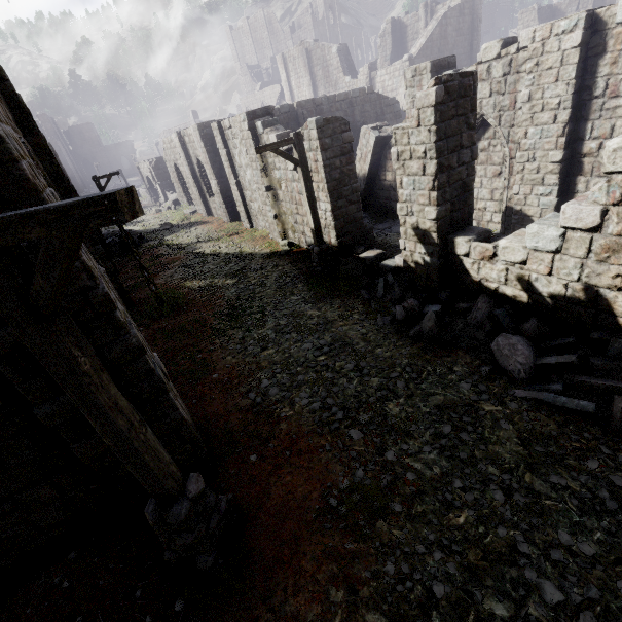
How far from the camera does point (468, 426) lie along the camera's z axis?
18.3ft

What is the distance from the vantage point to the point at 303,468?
5.48m

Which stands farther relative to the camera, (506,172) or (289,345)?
(506,172)

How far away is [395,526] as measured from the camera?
4.46 metres

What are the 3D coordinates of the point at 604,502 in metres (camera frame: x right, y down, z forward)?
(3.77, 2.46, 4.24)

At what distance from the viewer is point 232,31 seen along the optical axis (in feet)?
217

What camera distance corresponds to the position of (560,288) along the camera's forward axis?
20.7ft

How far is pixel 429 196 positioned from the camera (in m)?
7.62

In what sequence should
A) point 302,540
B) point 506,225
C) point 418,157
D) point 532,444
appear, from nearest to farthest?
point 302,540 → point 532,444 → point 418,157 → point 506,225

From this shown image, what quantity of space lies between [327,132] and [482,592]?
1122 centimetres

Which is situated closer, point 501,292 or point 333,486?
point 333,486

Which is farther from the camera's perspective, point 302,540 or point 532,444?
point 532,444

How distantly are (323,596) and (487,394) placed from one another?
4236 millimetres

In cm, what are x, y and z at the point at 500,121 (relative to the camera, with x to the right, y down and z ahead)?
(611, -611, 1065)

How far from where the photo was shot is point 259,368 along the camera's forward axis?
26.5 feet

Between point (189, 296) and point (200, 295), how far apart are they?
1.65ft

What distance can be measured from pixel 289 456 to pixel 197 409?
103 inches

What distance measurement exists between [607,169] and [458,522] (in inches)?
220

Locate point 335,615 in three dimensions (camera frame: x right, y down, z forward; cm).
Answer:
(28, 349, 377)

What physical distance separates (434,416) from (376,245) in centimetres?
947

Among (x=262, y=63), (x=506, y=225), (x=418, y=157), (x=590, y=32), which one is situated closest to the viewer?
(x=418, y=157)

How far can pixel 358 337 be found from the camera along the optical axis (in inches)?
332

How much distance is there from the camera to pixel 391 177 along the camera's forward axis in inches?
622
